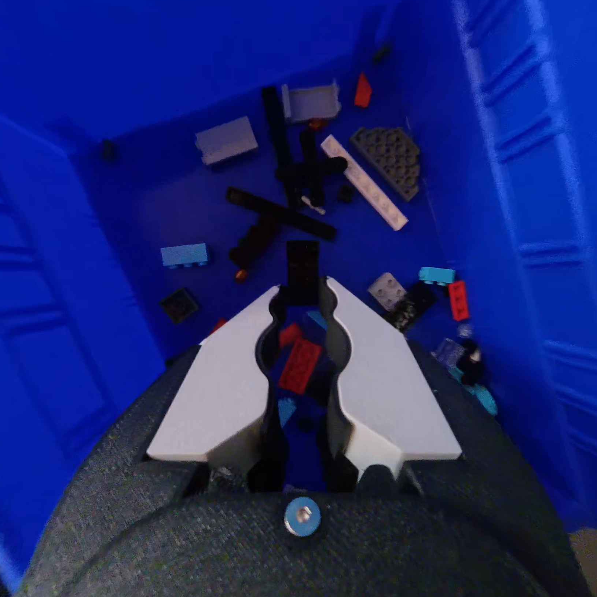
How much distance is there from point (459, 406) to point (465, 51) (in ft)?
0.472

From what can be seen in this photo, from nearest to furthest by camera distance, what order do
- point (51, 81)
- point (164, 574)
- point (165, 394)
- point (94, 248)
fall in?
point (164, 574) → point (165, 394) → point (51, 81) → point (94, 248)

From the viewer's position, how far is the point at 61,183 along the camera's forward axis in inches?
5.93

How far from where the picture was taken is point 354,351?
89mm

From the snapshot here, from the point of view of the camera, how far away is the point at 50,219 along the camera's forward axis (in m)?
0.135

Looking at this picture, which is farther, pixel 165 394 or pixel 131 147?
pixel 131 147

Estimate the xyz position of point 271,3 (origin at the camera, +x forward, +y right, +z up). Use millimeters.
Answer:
(126, -10, 116)

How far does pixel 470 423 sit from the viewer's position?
6.7 centimetres

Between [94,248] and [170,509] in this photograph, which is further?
[94,248]

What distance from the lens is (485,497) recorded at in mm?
53

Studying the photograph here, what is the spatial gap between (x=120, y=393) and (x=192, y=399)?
80 mm

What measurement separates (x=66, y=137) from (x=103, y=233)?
0.047m

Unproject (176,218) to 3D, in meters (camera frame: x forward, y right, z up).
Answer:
(0.171, -0.069, 0.044)

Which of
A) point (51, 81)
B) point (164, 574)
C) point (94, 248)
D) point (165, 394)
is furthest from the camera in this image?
point (94, 248)

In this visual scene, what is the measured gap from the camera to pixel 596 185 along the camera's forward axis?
101mm

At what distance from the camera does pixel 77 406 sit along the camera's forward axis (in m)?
0.110

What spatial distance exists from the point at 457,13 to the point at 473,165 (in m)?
0.058

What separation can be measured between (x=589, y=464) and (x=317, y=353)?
141 millimetres

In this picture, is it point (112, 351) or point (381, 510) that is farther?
point (112, 351)

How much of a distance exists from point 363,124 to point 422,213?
61mm

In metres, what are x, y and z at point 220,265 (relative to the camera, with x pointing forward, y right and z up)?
(0.175, -0.045, 0.018)

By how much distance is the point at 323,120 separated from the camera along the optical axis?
0.168 meters

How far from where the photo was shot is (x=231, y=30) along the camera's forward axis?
5.13 inches
